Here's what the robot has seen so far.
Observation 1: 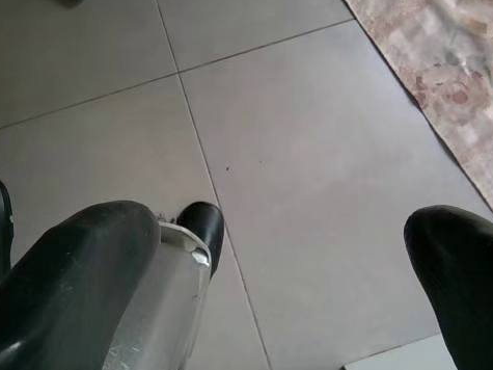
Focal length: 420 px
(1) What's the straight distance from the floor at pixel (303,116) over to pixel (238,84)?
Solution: Roughly 4.5 in.
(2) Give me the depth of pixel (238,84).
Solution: Roughly 25.8 in.
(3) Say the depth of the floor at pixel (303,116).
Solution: Roughly 25.8 in.
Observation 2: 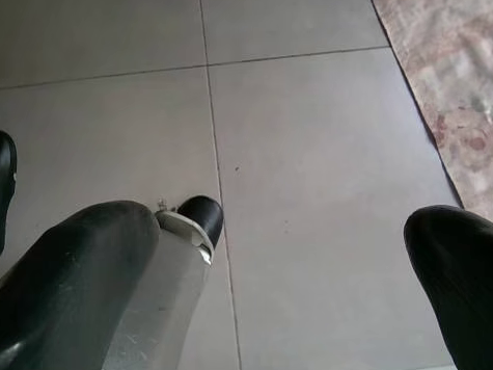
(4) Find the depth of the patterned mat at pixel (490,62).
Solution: Roughly 26.3 in.
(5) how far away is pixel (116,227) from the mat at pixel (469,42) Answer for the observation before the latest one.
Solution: Roughly 28.7 in.
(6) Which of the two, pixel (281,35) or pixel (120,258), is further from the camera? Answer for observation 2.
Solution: Pixel (281,35).
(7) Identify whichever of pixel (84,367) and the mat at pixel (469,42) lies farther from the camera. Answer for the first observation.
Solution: The mat at pixel (469,42).
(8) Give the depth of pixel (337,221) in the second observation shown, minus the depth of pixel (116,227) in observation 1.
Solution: 22.6 in.
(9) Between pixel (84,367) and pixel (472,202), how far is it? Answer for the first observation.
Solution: Roughly 27.5 in.
